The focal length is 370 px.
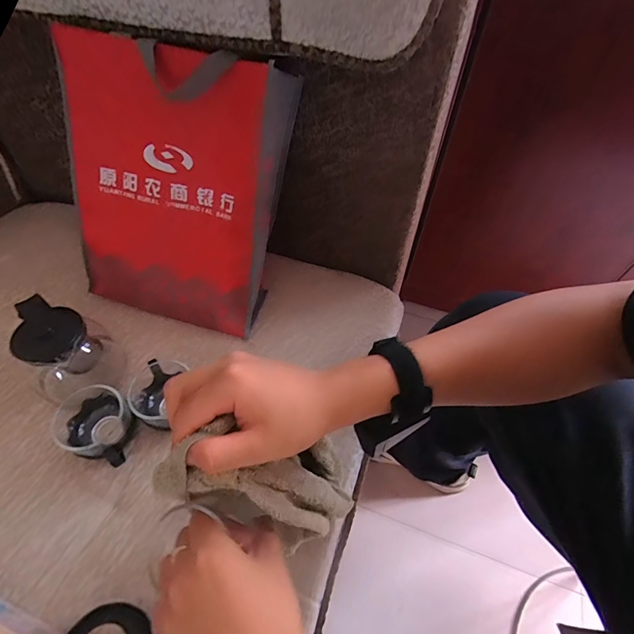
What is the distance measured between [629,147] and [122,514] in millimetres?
975

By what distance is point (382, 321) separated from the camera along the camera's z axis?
1.886ft

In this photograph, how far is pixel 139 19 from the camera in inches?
16.41

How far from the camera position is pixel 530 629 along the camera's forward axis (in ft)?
2.204

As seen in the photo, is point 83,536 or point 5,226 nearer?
point 83,536

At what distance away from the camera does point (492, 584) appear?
719 mm

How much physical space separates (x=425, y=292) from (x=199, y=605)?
96.5cm

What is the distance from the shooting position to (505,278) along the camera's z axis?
39.61 inches

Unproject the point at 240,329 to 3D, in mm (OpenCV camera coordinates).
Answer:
(-111, 18, 542)

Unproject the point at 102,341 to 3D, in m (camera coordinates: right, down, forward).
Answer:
(-0.296, 0.033, 0.515)

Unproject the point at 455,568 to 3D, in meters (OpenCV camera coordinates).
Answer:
(0.273, 0.496, 0.737)

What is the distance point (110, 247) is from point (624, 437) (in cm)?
64.1

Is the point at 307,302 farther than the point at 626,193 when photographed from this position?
No

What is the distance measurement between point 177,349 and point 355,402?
34.8 cm

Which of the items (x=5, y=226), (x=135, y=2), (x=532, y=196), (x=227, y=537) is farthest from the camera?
(x=532, y=196)

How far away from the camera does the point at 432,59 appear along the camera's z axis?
42.7 cm

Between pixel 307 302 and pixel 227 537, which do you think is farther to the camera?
pixel 307 302

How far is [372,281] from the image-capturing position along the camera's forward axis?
2.066 feet

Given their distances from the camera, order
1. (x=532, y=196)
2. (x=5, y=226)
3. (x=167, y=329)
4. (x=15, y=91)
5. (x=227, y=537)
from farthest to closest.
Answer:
(x=532, y=196) → (x=5, y=226) → (x=15, y=91) → (x=167, y=329) → (x=227, y=537)

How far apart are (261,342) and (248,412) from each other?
0.950ft

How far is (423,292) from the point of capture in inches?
42.69

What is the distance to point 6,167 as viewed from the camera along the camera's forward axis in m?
0.714

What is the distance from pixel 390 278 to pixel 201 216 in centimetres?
32.5
